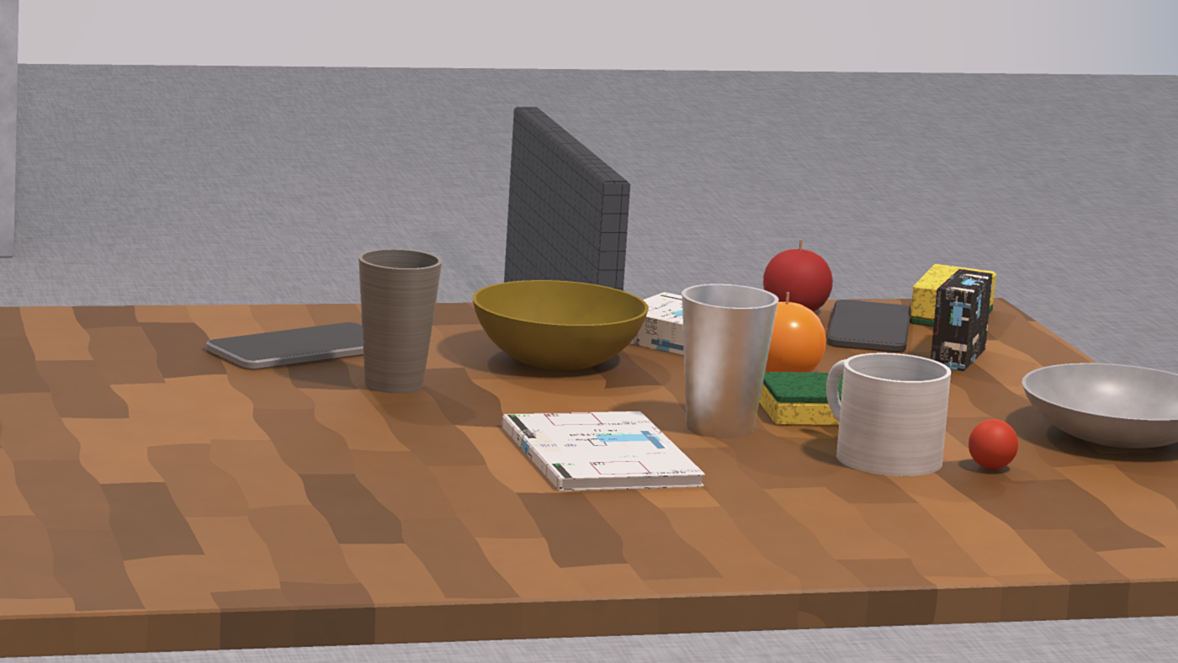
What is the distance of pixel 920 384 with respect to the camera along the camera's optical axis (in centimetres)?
278.0

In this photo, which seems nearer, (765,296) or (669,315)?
(765,296)

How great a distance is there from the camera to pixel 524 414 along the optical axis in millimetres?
2862

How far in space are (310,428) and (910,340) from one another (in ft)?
2.12

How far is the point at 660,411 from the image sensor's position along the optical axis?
2933 millimetres

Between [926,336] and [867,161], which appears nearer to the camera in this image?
[926,336]

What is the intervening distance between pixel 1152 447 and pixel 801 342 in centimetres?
31.4

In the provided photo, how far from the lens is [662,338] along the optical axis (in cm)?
311.2

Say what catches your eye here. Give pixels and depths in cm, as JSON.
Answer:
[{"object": "bowl", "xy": [1107, 403], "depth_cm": 300.1}]

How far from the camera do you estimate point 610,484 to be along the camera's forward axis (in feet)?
8.91

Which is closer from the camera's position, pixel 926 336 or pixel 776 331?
pixel 776 331

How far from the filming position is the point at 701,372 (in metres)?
2.85

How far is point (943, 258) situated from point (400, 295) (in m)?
3.45

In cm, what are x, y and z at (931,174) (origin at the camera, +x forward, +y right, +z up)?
(694.8, 67.3, 30.8)

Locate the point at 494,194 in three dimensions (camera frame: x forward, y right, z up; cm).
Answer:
(653.5, -17.5, 25.3)

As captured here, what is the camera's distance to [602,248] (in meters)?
5.09

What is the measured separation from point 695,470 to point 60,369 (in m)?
0.56

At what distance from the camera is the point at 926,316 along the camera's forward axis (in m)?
3.26
